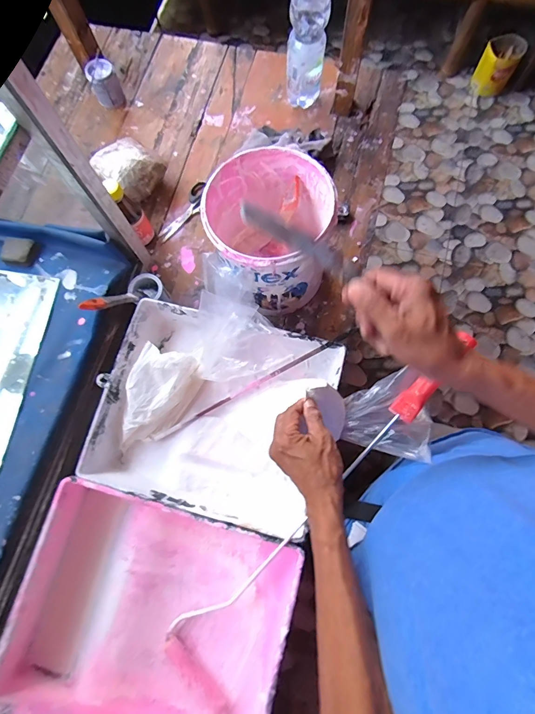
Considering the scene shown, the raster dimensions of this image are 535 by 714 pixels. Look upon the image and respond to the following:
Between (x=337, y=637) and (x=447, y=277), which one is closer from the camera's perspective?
(x=337, y=637)

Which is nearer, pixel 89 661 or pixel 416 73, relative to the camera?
pixel 89 661

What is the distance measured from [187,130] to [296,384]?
60.5cm

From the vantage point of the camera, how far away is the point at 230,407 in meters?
0.583

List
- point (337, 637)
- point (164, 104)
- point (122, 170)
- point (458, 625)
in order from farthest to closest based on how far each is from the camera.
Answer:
point (164, 104) → point (122, 170) → point (337, 637) → point (458, 625)

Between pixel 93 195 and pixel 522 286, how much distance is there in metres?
1.570

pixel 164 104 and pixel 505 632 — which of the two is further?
pixel 164 104

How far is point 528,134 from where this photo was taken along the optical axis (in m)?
1.621

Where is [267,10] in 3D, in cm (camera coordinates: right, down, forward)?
(-0.1, -163.7, 171.8)

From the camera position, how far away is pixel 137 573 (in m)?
0.528

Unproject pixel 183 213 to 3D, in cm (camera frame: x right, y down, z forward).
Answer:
(-16.4, -28.1, 71.2)

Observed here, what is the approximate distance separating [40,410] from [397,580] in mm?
547

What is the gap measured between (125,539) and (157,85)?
0.905 m

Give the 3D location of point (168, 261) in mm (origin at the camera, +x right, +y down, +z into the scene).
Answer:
(-189, -182, 691)

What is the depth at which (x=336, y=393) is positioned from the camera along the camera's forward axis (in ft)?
1.709

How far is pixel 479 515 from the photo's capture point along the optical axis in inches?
10.45

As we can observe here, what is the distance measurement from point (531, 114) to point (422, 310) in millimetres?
2030

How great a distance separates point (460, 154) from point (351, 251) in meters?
1.336

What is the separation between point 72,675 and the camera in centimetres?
51.6

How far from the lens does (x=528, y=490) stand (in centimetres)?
27.3

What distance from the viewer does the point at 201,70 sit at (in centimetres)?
80.0

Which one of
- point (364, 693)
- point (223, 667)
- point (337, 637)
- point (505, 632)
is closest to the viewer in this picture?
point (505, 632)

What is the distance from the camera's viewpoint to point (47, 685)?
49.7cm
